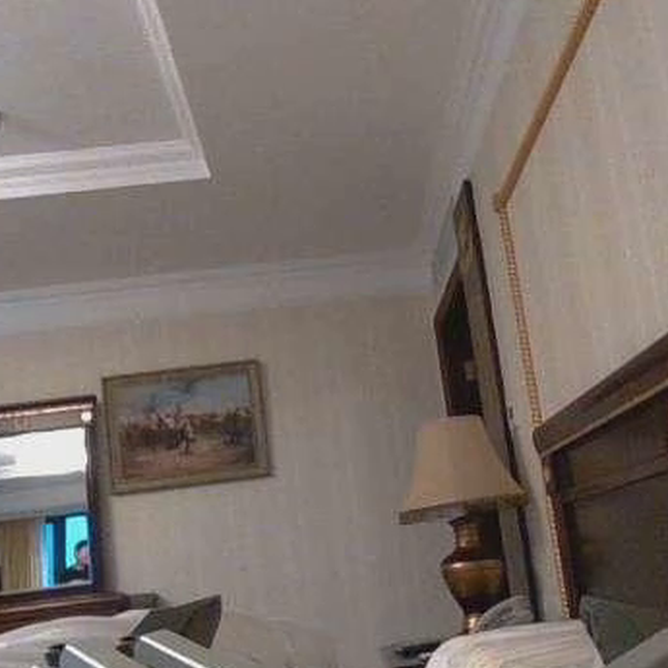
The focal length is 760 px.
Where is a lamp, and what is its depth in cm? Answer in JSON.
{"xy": [463, 479], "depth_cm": 237.0}
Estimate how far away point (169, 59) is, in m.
2.34
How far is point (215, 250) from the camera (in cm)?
368.8
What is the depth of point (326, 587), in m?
3.66
